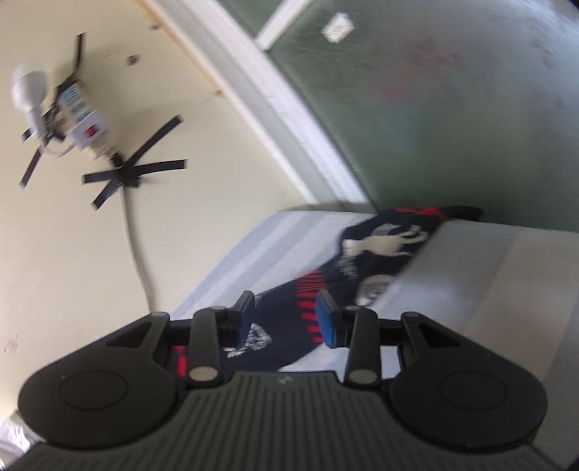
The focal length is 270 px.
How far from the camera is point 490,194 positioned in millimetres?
248

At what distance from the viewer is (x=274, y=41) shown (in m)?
0.33

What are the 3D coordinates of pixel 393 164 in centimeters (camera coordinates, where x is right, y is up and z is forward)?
(14.5, 10.1, 34.3)

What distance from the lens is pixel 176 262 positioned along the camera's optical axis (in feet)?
1.53

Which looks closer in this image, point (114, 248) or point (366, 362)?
point (366, 362)

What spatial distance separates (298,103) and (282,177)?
0.16 meters

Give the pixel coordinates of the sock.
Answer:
(366, 261)

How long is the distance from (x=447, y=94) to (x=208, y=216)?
42.5cm

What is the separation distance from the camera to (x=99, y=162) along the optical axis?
38.4 centimetres

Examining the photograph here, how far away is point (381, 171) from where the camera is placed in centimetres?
37.2

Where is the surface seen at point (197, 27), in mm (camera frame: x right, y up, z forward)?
(-171, 399, 376)

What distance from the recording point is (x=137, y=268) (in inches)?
17.18

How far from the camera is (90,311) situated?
401 mm

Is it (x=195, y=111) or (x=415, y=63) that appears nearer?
(x=415, y=63)

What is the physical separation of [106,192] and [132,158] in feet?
0.25

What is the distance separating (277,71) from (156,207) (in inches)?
12.29

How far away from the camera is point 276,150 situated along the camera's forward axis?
1.649 feet

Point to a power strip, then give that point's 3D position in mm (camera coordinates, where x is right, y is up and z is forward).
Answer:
(85,127), at (-320, 175, 312)
